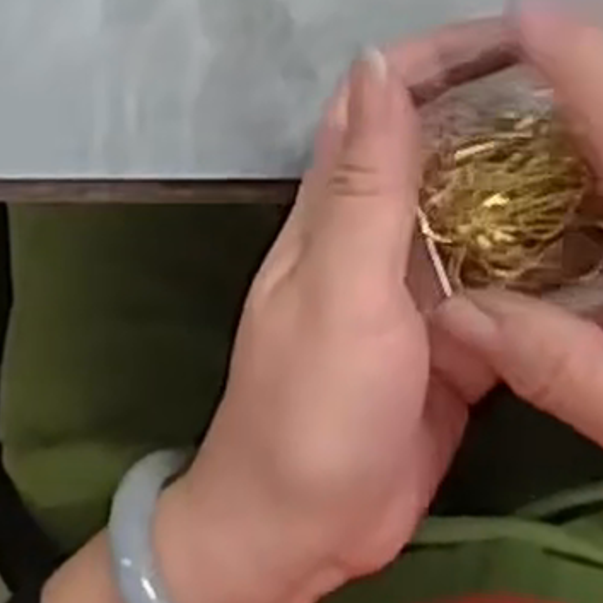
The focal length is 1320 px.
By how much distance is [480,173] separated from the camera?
0.317 metres

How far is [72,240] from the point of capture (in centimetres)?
54.1

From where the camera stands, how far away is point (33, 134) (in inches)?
14.68

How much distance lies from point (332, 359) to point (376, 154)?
46mm

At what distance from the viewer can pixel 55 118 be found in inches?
14.69

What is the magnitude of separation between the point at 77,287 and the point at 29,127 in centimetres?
17.5

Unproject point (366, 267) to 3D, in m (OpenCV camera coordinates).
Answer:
(0.014, -0.007, 0.297)

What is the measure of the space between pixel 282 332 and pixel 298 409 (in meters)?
0.018

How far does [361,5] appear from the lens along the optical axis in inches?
14.64

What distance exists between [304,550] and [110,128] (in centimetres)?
13.8

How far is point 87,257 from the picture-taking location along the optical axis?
1.763 feet

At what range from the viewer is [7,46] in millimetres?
374

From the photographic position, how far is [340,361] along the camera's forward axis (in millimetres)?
294

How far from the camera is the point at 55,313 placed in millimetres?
551

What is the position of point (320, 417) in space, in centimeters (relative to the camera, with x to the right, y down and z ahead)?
(0.4, 2.6, 29.2)

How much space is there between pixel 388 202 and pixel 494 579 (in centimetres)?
21.1

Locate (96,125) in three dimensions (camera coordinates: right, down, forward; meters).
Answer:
(-0.058, -0.050, 0.374)

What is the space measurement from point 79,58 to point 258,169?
0.196ft
